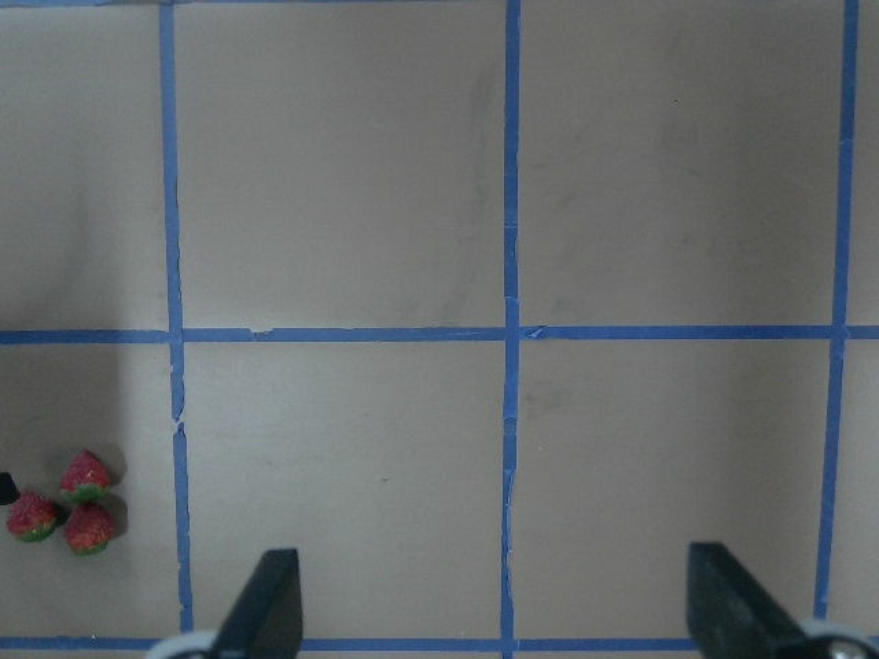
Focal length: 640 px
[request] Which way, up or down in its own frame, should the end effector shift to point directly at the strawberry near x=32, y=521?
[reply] Down
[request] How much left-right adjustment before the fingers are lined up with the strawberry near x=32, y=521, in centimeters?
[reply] 30.7 cm left
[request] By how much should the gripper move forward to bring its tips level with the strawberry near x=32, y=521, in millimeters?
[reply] About 278 mm
